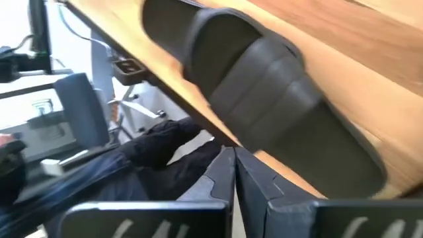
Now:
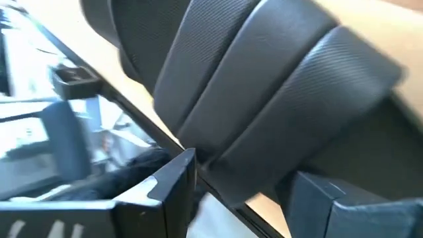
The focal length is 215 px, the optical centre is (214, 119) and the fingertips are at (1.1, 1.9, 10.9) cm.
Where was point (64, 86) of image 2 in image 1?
[125, 75]
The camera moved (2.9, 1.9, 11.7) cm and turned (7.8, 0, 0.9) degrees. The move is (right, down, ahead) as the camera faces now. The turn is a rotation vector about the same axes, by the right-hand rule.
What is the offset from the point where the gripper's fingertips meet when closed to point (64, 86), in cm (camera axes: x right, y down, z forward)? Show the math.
Match in image 1: (125, 75)
Lens distortion: small
With the camera's turn undone = (125, 75) rotated by (-7.8, 0, -0.9) degrees = (126, 106)
Disparity in x = 126 - 64 = 62 px
Pixels from centre = 126 - 214 = -88 px
Depth = (focal length * move right - pixels from centre * move ahead) / disparity = (215 * 2.9 - (-88) * 11.7) / 62 = (623.5 - (-1029.6)) / 62 = 1653.1 / 62 = 26.7 cm
Right of the camera: about -19.0 cm
Down from the camera: about -4.1 cm
From the fingertips = (right, down, depth) - fingertips = (-19.0, -4.1, 26.7) - (1.1, 1.9, 10.9) = (-20.1, -6.0, 15.8) cm
Between the fingers? no
